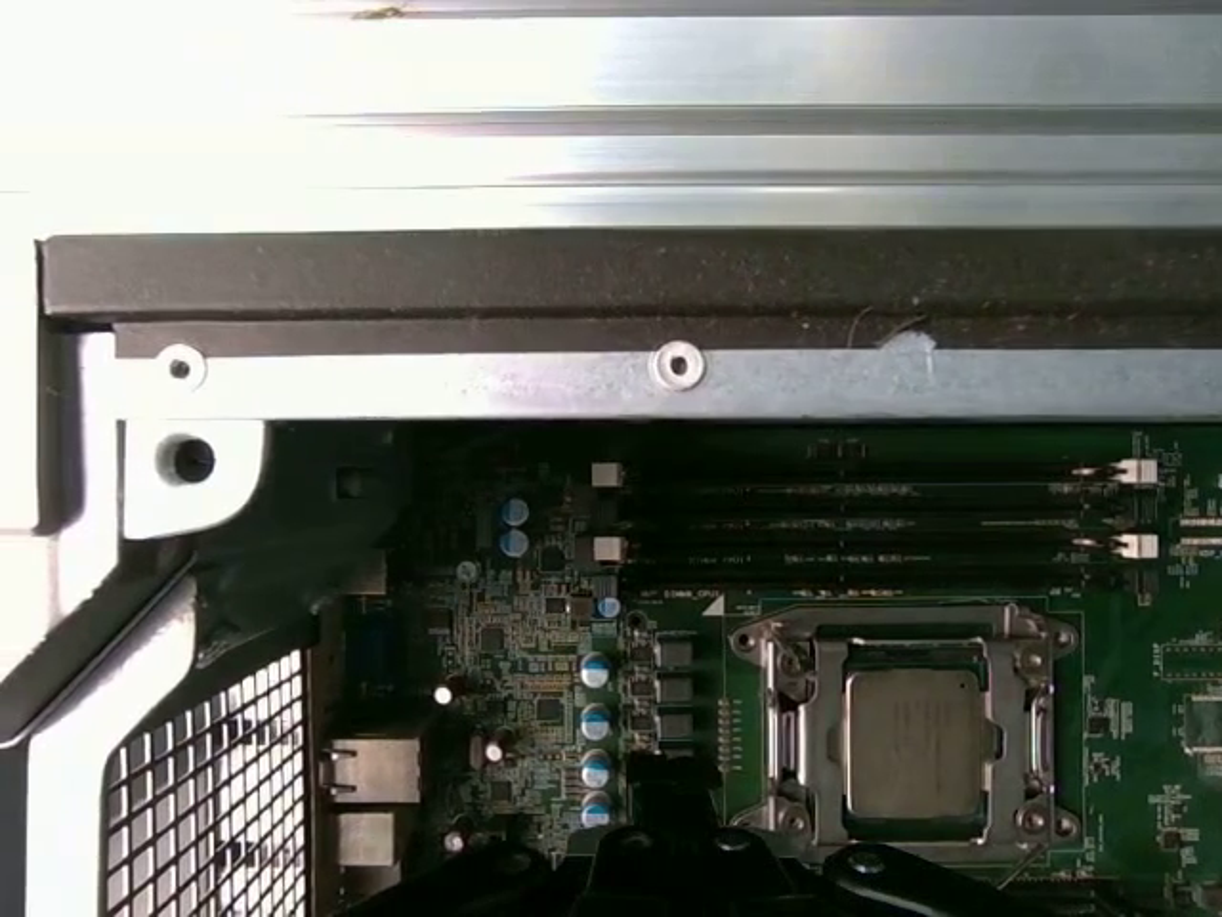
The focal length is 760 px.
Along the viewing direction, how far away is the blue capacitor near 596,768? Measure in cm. 21.4 centimeters
